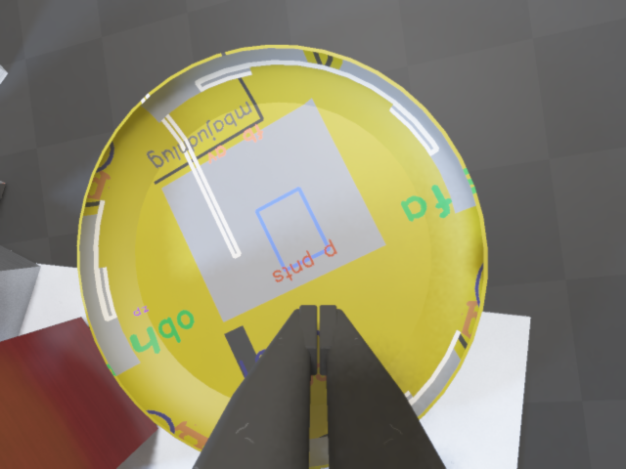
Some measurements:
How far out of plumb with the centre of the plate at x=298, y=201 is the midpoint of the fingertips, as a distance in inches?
about 1.4 inches
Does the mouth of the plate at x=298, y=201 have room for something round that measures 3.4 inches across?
yes
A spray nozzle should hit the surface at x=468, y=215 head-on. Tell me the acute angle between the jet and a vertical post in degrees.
about 59 degrees
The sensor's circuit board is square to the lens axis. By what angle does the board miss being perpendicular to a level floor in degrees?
about 80 degrees
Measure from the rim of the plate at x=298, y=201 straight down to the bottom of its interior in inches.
about 0.7 inches
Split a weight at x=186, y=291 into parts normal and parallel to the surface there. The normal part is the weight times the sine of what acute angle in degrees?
about 90 degrees
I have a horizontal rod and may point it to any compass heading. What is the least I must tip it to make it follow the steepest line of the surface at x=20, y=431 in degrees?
about 90 degrees
